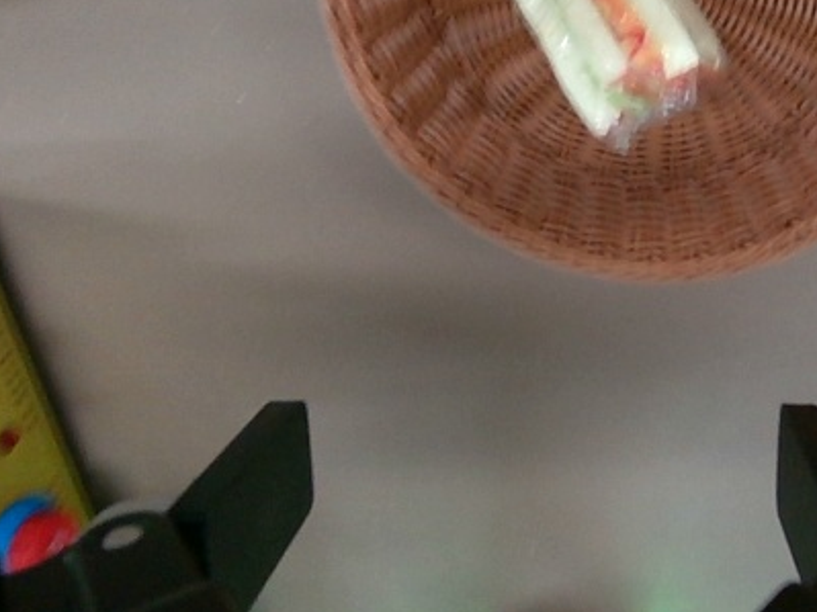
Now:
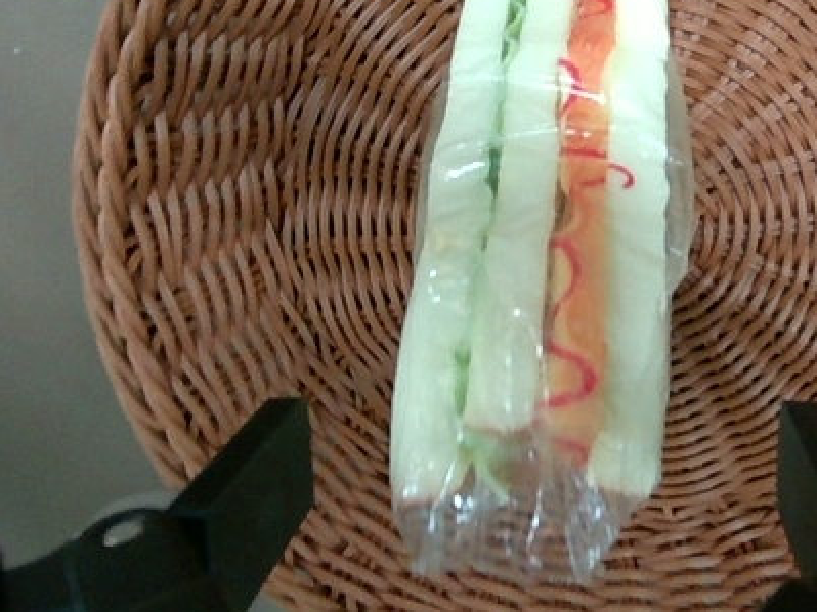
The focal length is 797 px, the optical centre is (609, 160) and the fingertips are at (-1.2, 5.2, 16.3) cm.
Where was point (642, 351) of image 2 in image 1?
[656, 9]
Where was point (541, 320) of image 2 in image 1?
[608, 30]
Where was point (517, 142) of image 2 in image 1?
out of view
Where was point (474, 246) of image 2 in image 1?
[560, 21]
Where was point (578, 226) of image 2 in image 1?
out of view
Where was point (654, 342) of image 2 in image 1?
[659, 2]
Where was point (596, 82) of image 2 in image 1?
out of view
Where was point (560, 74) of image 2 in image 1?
out of view
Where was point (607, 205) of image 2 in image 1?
out of view
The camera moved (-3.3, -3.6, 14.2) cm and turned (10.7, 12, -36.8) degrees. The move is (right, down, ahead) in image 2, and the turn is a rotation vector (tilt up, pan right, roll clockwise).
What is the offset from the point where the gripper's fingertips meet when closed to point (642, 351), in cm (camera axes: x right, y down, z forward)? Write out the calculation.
Same point in image 1: (656, 9)
Lens distortion: small
With the camera's turn undone = (656, 9) rotated by (-10.7, -12, 36.8) degrees = (534, 156)
Shift in y = 156 - 351 = -195 px
Pixels from centre = 156 - 160 = -4 px
Depth = (focal length · move down - pixels from centre · move ahead) / shift = (797 · (-3.6) - (-4) · 14.2) / (-195) = (-2869.2 - (-56.8)) / (-195) = -2812.4 / (-195) = 14.4 cm
Right of the camera = (x - centre x) · depth / focal length = (642 - 609) · 14.4 / 797 = 0.6 cm
Down from the camera = (y - centre y) · depth / focal length = (351 - 160) · 14.4 / 797 = 3.5 cm
From the fingertips = (right, down, depth) - fingertips = (0.6, 3.5, 14.4) - (-1.2, 5.2, 16.3) = (1.8, -1.7, -1.9) cm
Between the fingers? no
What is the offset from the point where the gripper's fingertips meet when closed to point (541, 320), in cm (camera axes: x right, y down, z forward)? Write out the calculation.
Same point in image 1: (608, 30)
Lens distortion: small
With the camera's turn undone = (608, 30) rotated by (-10.7, -12, 36.8) degrees = (483, 143)
Shift in y = 143 - 320 = -177 px
Pixels from centre = 143 - 160 = -17 px
Depth = (focal length · move down - pixels from centre · move ahead) / shift = (797 · (-3.6) - (-17) · 14.2) / (-177) = (-2869.2 - (-241.4)) / (-177) = -2627.8 / (-177) = 14.8 cm
Right of the camera = (x - centre x) · depth / focal length = (541 - 609) · 14.8 / 797 = -1.3 cm
Down from the camera = (y - centre y) · depth / focal length = (320 - 160) · 14.8 / 797 = 3.0 cm
From the fingertips = (right, down, depth) - fingertips = (-1.3, 3.0, 14.8) - (-1.2, 5.2, 16.3) = (-0.1, -2.2, -1.5) cm
Between the fingers? no
